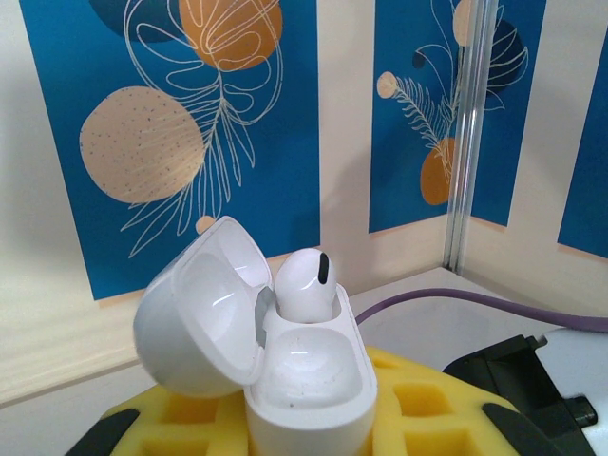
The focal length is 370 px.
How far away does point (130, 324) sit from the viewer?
0.62 metres

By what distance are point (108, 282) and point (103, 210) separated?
0.12 meters

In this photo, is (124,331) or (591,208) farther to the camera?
(591,208)

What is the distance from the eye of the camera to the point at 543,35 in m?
0.71

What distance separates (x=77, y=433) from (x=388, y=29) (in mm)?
827

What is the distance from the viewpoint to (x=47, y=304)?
551 millimetres

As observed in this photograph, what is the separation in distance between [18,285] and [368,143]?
0.64m

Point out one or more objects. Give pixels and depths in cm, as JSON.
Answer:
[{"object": "case", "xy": [313, 381], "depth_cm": 5.7}]

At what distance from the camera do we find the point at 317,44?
2.109 ft

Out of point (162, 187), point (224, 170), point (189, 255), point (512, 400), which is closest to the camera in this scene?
point (189, 255)

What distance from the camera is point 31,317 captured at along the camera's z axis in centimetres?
54.6

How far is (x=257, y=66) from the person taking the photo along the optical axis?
60.4 centimetres

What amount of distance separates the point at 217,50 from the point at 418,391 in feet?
1.97

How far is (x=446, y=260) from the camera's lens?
3.238ft

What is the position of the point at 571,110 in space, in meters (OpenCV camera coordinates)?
(0.497, -0.215, 0.690)

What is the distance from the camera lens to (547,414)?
0.538 ft

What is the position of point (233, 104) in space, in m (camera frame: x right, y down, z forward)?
(-0.116, -0.197, 0.602)

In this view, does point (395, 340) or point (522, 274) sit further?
point (522, 274)
